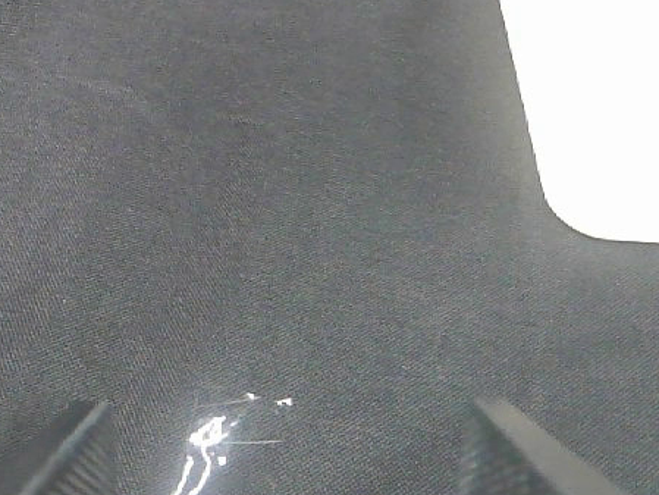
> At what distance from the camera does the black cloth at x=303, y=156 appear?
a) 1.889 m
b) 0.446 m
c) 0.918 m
b
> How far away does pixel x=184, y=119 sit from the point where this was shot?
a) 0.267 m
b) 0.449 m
b
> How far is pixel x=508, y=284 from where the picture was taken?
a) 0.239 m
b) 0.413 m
b
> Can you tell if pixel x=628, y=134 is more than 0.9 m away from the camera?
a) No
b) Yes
a
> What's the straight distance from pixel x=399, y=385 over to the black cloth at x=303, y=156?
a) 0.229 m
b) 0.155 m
b
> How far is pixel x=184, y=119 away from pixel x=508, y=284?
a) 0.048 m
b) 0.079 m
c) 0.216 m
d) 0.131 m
c
